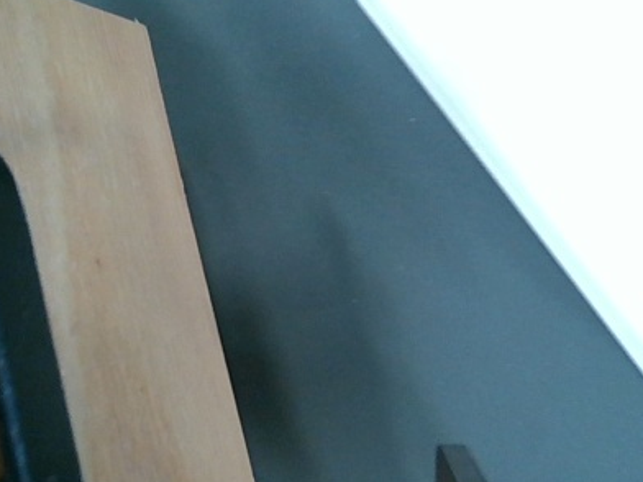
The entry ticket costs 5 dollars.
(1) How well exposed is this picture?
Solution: It's uneven, with the white area at the upper right blown out and the rest fairly dim and soft.
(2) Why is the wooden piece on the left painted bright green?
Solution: It isn't green; it's a light tan, natural wood color.
(3) Depth-wise, which is further back, the spot at pixel [317, 0] or the spot at pixel [153, 317]?
Solution: spot at pixel [317, 0]
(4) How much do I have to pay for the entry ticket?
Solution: The entry ticket costs 5 dollars.
(5) Range to the spot at pixel [235, 141]? Report lengths in m.
Solution: 0.414
(6) Verify: the spot @ [12, 320] has smaller depth from the camera than the spot at pixel [565, 168].
Solution: yes
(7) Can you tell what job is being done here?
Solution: No clear task is visible, as the view shows only a plain dark surface with a wooden piece and a bright white area beside it.
